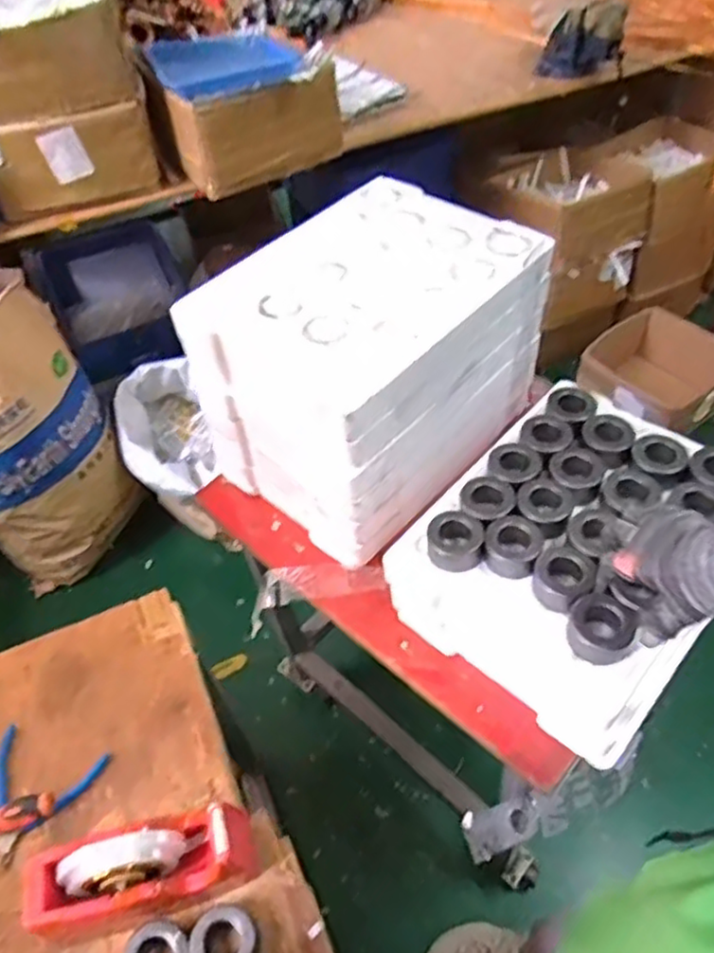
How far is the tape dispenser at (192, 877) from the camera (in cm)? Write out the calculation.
Endpoints: (22, 909), (251, 828)
Real span ≈ 23.6 cm
Apparent span = √((251 − 22)² + (909 − 828)²) = 243 px
Focal length ≈ 680 px
Depth = focal length × real span / apparent span = 680 × 23.6 / 243 = 66.0 cm
